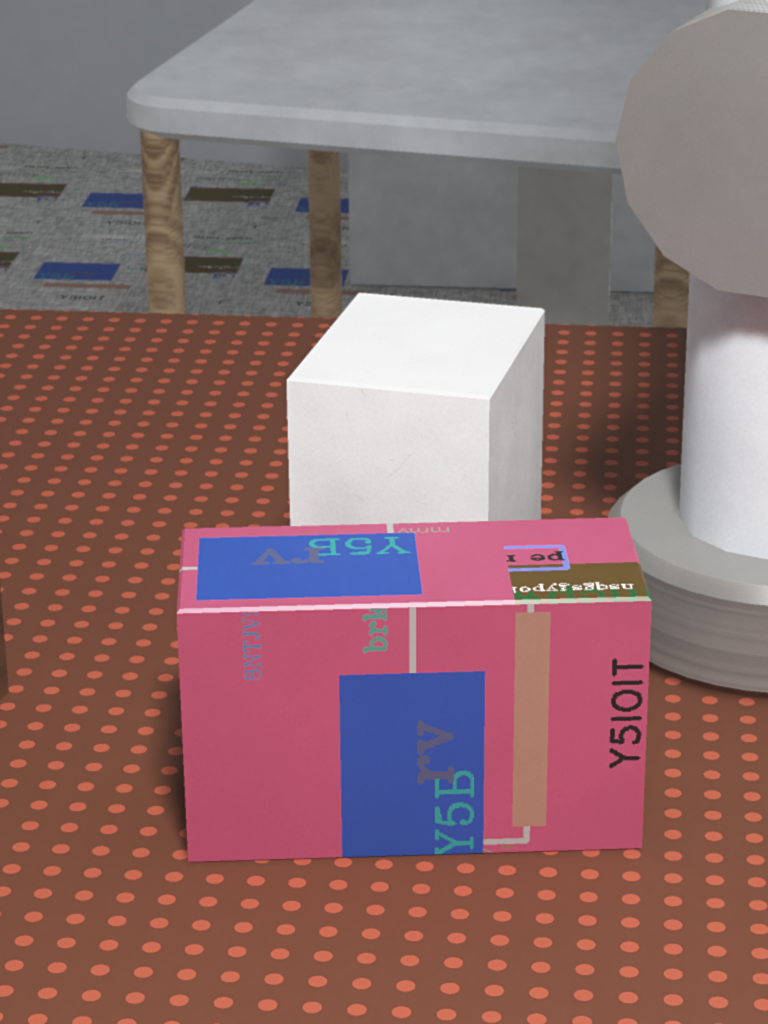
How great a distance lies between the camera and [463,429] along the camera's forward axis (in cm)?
69.1

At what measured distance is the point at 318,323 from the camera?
1.001 m

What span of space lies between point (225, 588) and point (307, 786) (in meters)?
0.054

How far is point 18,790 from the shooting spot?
68.2cm

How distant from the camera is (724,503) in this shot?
0.726m

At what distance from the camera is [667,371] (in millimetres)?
952

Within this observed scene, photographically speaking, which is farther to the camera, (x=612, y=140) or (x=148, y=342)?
(x=612, y=140)

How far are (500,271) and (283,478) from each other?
1.966m

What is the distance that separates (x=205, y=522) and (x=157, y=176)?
1.064m

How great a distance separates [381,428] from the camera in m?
0.698

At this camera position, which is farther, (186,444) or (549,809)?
(186,444)

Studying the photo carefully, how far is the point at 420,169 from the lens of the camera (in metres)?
2.770

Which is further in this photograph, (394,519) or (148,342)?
(148,342)

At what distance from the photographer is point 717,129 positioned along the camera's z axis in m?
0.670

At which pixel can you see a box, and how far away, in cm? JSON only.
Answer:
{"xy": [413, 689], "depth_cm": 63.0}

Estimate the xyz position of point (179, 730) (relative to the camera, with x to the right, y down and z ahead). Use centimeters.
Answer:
(-5.6, 6.0, 71.0)

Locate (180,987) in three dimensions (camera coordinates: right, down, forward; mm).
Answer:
(-47, 111, 600)

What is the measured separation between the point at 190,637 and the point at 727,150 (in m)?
0.191
